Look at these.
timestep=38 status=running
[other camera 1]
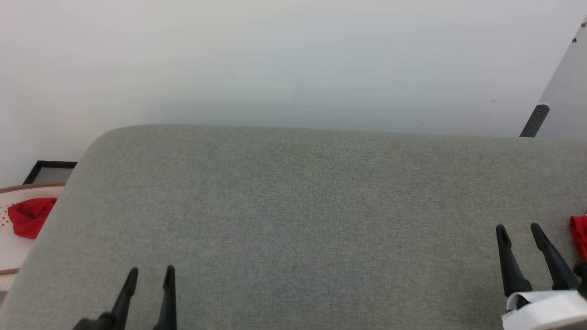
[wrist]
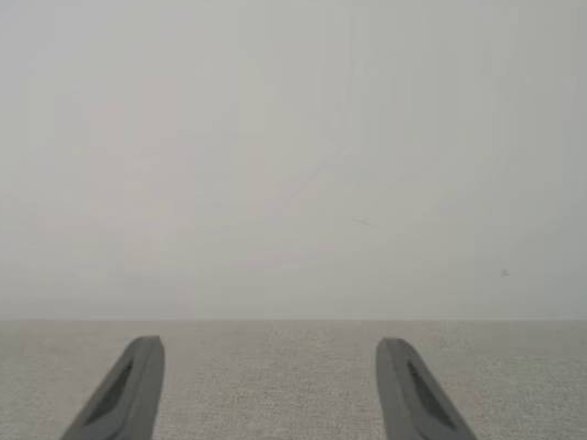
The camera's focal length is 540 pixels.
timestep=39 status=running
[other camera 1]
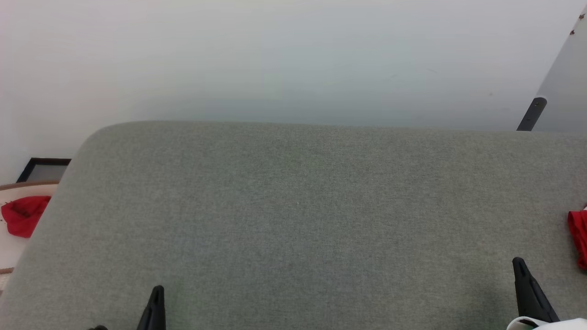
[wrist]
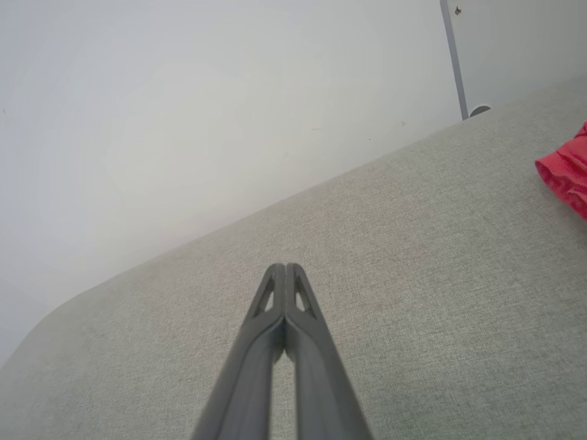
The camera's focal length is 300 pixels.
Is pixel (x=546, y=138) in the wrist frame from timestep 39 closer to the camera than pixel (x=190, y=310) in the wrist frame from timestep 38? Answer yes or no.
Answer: yes
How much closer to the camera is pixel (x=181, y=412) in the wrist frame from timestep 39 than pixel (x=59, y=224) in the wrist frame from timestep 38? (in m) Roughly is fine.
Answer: 0.40
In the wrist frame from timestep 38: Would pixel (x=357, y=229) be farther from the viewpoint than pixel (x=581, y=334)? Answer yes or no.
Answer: yes
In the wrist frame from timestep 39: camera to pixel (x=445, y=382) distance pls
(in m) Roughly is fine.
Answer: 0.17
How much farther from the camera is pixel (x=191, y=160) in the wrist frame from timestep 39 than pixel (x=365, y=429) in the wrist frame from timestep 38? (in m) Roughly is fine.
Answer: 0.32
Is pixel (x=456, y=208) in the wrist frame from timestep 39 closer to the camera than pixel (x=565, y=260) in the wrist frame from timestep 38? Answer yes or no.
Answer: yes
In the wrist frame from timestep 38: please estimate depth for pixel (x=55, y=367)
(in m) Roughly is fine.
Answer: 0.38
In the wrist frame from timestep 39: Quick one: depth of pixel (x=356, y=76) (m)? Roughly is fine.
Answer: 0.53
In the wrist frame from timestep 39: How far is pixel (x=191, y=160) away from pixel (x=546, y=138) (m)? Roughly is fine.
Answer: 0.57
